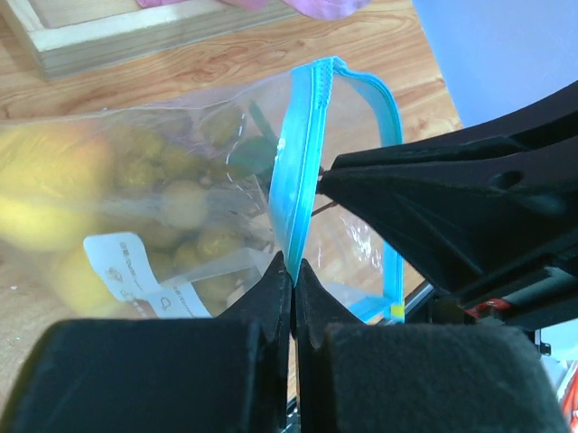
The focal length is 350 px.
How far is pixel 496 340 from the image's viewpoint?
33mm

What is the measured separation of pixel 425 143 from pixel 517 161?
0.040 meters

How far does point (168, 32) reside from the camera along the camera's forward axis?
0.332 m

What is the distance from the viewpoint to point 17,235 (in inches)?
10.79

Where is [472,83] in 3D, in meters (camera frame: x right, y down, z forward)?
(0.320, -0.245, 0.628)

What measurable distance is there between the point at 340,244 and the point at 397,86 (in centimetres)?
27.1

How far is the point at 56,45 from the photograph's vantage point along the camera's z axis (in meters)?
0.268

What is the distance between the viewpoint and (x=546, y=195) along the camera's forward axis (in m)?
0.107

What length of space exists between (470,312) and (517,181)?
0.064 metres

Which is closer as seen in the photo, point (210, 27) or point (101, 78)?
point (101, 78)

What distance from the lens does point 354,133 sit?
48.0cm

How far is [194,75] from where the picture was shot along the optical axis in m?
0.376

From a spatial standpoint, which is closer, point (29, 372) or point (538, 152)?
point (29, 372)

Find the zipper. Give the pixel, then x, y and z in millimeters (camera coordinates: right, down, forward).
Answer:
(300,162), at (2, -19, 118)

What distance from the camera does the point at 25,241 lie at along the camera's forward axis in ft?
0.908

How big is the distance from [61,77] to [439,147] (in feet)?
1.086

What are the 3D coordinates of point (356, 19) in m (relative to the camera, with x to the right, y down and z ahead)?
(0.090, -0.292, 0.509)

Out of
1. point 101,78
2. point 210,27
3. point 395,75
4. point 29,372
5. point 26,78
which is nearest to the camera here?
point 29,372
